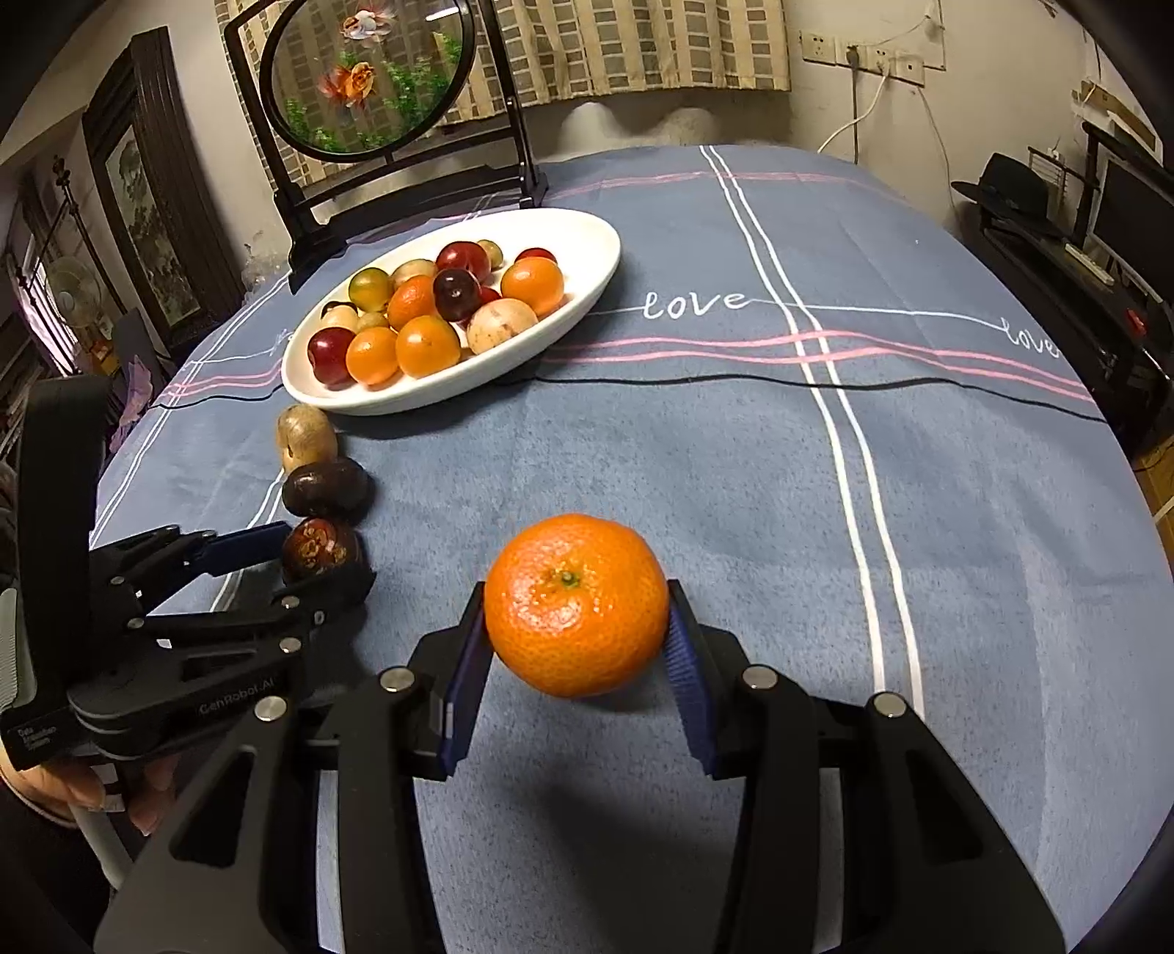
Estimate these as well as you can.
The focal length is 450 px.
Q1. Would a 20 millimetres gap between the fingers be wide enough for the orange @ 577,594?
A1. no

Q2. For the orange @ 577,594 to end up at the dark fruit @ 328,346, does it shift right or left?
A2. left

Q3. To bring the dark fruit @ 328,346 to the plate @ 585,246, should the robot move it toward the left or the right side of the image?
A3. right

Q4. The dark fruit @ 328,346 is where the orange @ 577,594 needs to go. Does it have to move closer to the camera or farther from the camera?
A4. farther

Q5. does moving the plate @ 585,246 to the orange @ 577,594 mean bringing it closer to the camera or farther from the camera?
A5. closer

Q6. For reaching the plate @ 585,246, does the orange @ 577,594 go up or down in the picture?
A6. up

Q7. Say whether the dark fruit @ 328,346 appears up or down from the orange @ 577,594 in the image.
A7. up

